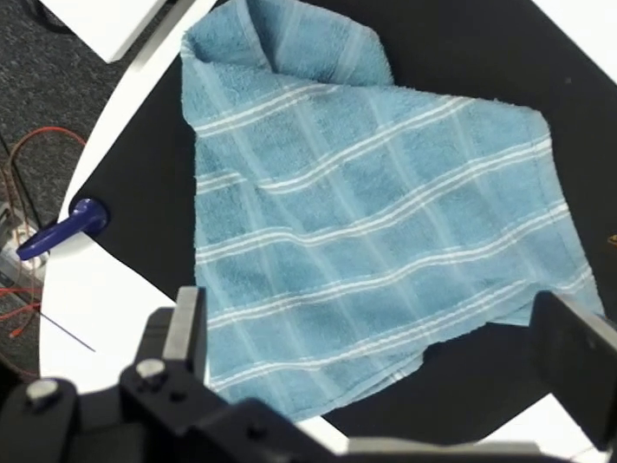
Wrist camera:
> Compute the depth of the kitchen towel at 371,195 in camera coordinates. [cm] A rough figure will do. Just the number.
47
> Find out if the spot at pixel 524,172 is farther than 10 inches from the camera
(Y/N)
Y
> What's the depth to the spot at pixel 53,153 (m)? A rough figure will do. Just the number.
1.29
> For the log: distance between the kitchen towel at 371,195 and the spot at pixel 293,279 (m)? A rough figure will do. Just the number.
0.09
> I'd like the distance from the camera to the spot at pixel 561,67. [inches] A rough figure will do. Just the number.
18
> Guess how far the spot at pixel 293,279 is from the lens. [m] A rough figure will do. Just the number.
0.49
